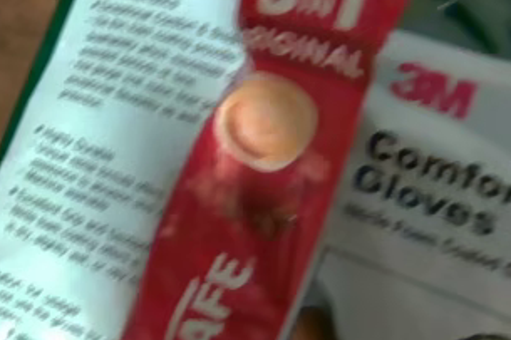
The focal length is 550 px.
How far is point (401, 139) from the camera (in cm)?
10.6
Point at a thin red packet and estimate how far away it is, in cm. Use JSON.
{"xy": [295, 74], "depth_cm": 10.2}
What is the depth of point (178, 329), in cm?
10.4
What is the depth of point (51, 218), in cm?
12.0
